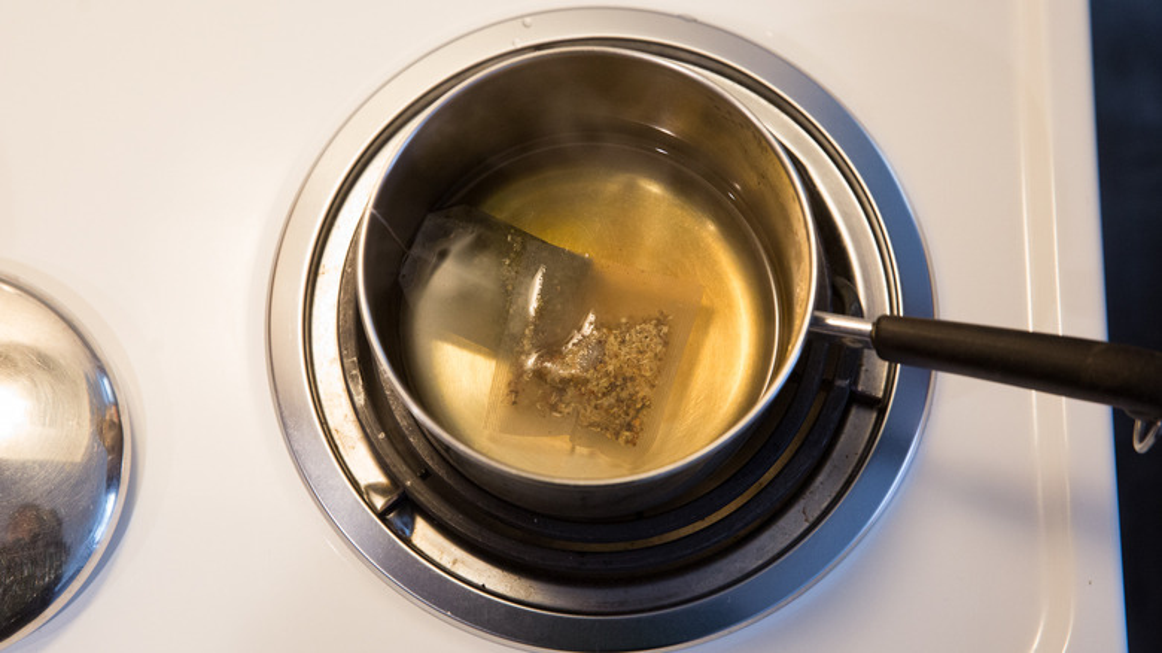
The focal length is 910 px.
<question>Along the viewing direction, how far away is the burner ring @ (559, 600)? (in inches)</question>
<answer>12.2</answer>
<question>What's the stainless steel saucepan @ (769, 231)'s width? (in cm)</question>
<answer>15.5</answer>
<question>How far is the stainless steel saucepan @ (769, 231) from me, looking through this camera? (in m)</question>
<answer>0.342</answer>
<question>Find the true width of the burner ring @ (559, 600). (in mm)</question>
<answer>229</answer>
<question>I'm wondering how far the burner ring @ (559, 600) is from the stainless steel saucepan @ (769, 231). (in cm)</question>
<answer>15.4</answer>
